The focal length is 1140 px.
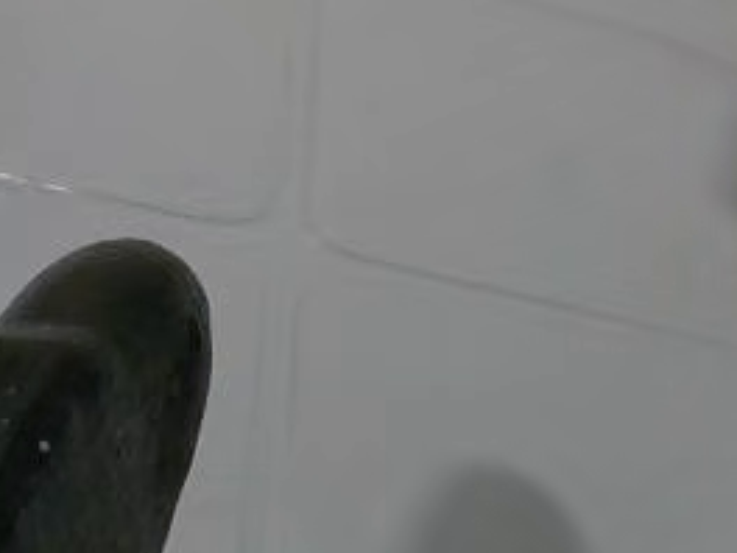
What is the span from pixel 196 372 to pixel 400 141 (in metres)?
0.12

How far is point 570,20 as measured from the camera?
10.34 inches

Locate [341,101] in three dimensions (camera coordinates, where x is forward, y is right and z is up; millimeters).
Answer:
(219, -5, 34)

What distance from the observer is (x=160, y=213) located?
0.19 metres

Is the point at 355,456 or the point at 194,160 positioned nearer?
the point at 355,456

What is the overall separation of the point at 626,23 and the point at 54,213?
14.9cm

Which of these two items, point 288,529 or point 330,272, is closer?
point 288,529

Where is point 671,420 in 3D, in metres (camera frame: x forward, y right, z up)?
(0.167, 0.045, -0.022)

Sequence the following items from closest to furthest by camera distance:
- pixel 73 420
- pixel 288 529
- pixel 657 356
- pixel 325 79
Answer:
pixel 73 420
pixel 288 529
pixel 657 356
pixel 325 79

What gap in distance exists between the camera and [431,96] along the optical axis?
22.6 cm

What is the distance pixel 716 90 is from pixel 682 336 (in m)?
0.09

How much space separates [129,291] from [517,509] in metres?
0.08

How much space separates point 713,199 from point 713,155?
0.02m

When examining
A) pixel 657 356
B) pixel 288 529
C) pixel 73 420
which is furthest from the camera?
pixel 657 356

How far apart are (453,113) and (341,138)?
0.084 feet

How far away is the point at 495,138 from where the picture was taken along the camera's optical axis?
0.22 m

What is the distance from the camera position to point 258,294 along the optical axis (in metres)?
0.17

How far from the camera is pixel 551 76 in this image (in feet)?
0.79

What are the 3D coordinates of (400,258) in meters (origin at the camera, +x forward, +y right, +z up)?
(0.185, 0.006, 0.003)

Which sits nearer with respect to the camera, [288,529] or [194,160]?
[288,529]

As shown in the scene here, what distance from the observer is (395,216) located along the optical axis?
0.19 metres

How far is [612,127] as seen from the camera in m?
0.23

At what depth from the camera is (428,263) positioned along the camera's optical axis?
7.29 inches
